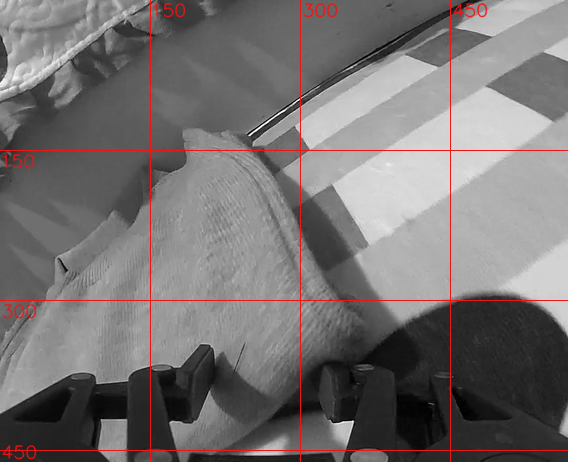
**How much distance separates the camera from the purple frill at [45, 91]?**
~0.317 m

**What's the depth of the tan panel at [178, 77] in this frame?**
~0.362 m

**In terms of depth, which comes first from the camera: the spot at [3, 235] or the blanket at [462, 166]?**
the blanket at [462, 166]

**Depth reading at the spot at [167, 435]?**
~0.059 m

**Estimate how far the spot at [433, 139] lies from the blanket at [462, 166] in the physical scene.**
~0.038 m

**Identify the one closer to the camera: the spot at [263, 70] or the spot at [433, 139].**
the spot at [433, 139]

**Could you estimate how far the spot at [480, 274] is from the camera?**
~0.141 m

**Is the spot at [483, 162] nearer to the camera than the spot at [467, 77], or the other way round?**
the spot at [483, 162]

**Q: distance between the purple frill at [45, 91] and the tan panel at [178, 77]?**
~0.152 m

